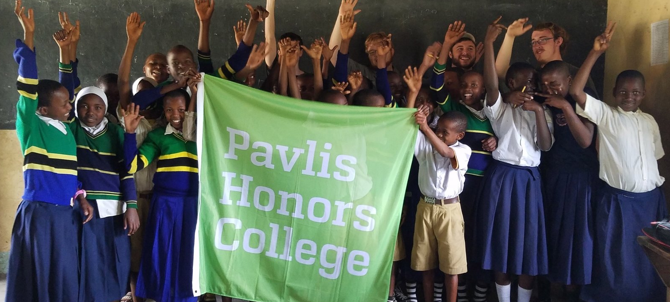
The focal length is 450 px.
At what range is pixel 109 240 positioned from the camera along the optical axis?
256 centimetres

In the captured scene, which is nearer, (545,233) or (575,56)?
(545,233)

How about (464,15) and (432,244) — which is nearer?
(432,244)

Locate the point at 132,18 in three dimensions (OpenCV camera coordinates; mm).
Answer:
(-1278, -831, 2810)

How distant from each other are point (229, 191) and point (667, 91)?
2876 millimetres

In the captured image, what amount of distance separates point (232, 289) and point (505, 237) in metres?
1.68

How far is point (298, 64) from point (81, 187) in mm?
1866

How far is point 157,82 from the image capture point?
10.3 ft

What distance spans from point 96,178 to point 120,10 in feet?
5.59

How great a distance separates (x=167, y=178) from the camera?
2559mm

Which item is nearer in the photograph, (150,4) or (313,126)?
(313,126)

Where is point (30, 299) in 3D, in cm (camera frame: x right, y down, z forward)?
(-161, 78, 235)

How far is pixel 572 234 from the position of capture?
2.82 metres

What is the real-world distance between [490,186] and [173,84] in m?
2.06

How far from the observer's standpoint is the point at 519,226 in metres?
2.78

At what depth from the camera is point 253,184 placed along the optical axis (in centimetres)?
252

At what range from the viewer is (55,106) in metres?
2.36

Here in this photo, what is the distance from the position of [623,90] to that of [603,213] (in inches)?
29.7

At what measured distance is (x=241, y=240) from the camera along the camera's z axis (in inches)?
99.7

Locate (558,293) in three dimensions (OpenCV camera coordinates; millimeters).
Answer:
(1634, 1044, 3268)

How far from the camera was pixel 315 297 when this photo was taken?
2565mm
